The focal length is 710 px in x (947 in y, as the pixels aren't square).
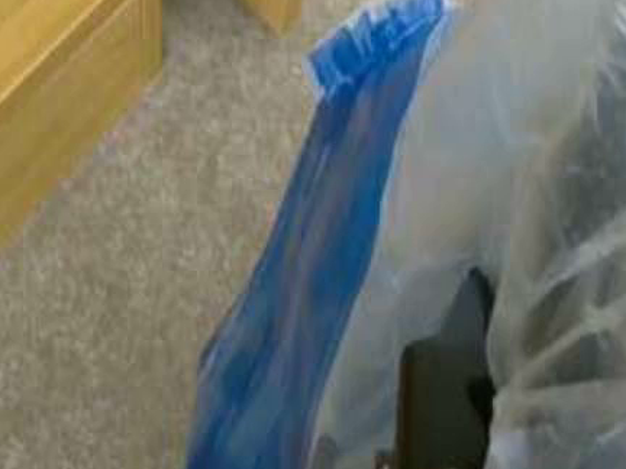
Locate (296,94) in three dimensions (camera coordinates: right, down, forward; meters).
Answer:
(-0.010, -0.078, 0.555)

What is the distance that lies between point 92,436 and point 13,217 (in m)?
0.11

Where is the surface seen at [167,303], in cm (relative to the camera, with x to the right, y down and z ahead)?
(-9.1, 3.4, 47.0)

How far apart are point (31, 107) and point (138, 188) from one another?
8.7 cm

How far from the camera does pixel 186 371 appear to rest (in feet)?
1.49

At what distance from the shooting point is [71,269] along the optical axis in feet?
1.52

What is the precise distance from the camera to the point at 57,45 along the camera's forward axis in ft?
1.37

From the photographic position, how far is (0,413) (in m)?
0.43

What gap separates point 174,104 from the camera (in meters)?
0.52

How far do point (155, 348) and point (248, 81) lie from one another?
173 millimetres

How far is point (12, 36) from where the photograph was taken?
414mm

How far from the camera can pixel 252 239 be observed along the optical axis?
50.2 centimetres

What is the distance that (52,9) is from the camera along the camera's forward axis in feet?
1.40

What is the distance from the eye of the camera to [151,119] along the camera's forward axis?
0.52 m

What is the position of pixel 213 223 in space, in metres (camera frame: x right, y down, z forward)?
(-0.065, -0.004, 0.499)
